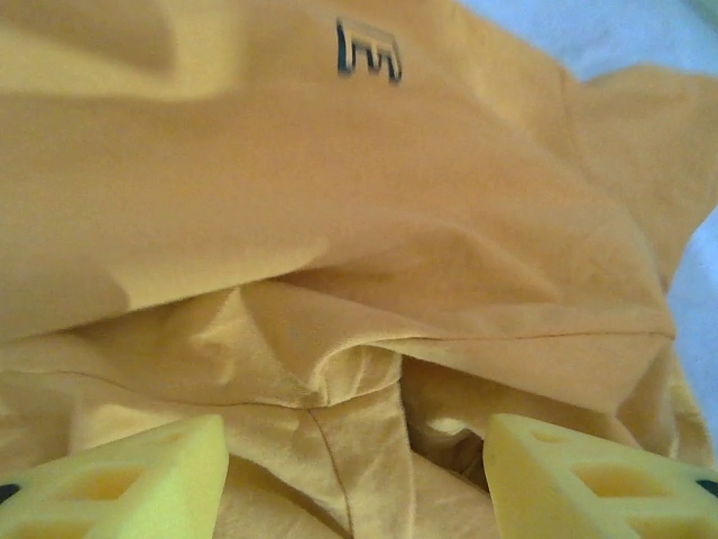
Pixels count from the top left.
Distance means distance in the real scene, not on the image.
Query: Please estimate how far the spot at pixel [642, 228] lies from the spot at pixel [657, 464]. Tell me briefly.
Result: approx 219 mm
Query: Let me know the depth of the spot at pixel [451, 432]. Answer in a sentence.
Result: It's roughly 144 mm from the lens.
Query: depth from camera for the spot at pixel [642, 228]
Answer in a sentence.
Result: It's roughly 247 mm from the lens.
